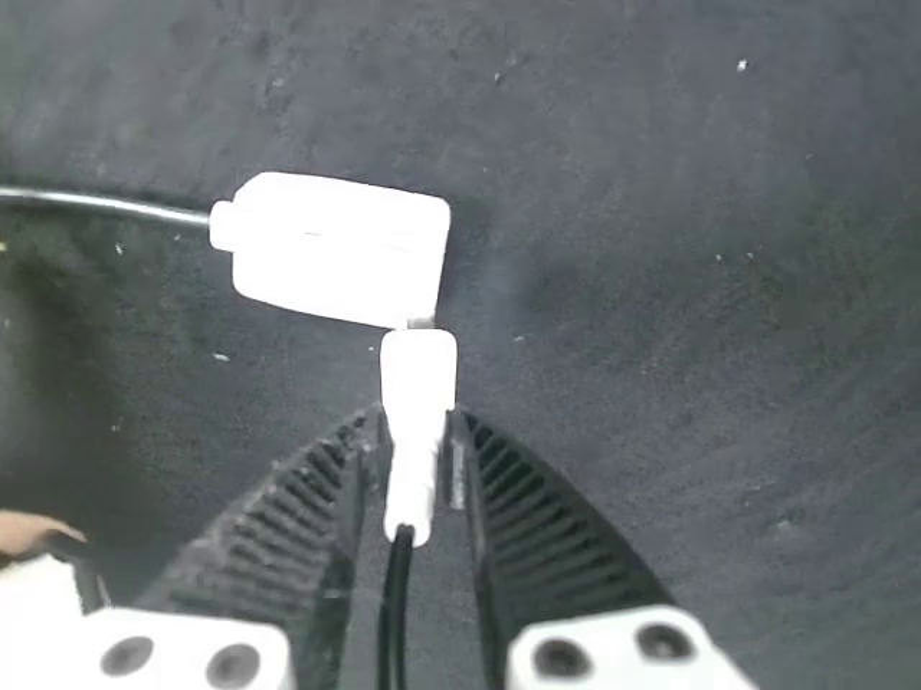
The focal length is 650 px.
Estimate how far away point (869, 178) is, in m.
0.158
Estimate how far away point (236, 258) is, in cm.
15.9
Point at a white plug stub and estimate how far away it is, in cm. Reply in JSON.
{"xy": [327, 247], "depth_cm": 15.1}
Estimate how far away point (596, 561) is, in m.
0.090
